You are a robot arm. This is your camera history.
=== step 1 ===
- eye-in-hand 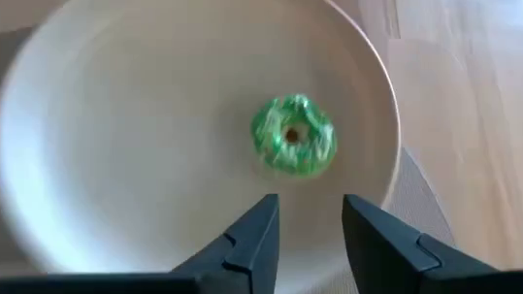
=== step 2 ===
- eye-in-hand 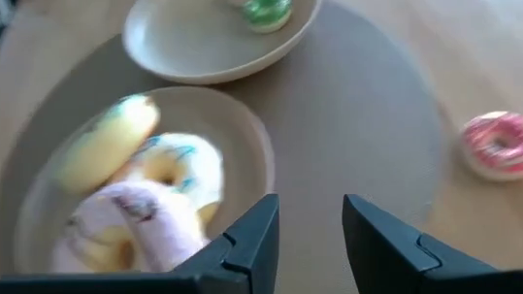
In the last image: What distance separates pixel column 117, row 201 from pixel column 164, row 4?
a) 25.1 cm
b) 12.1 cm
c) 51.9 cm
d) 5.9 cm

a

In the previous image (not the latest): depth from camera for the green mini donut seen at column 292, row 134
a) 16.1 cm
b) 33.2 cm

a

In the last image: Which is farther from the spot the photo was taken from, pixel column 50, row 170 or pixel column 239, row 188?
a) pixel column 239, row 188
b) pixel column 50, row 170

b

